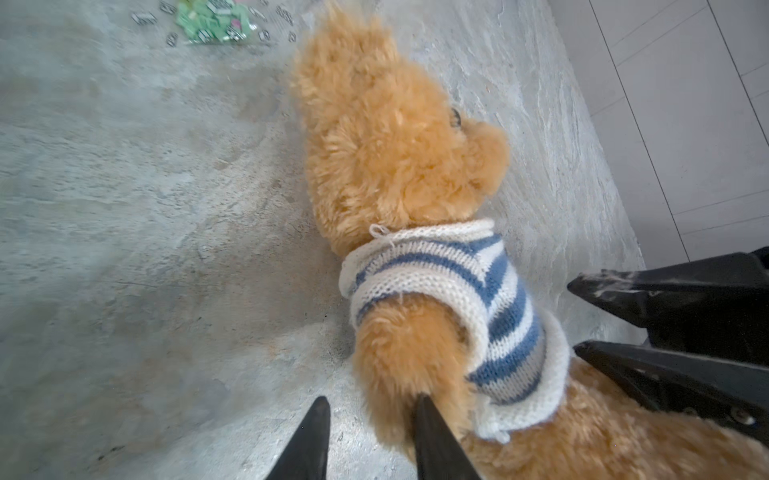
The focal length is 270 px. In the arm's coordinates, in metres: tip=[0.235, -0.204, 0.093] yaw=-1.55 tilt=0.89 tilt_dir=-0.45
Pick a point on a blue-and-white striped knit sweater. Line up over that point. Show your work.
Blue-and-white striped knit sweater: at (449, 262)
Spot straight below the gripper: (369, 411)
Offset right in the image ≈ 0.030 m
Offset up in the image ≈ 0.050 m
Image right, in the arm's axes = (cos(yaw), sin(yaw)) = (cos(-1.55), sin(-1.55)) = (0.021, -1.000)
Image up, in the arm's axes = (-sin(yaw), cos(yaw)) = (1.000, 0.021)
Move = offset right * image right + offset up * image up = 0.030 * (0.021, -1.000) + 0.050 * (1.000, 0.021) = (0.051, -0.029) m
New position = tip + move = (0.235, -0.204) + (0.051, -0.029) = (0.286, -0.233) m
Distance to move = sqrt(0.051^2 + (-0.029)^2) = 0.059 m
Lined up to begin with (within 0.02 m)? 0.059 >= 0.02, so no
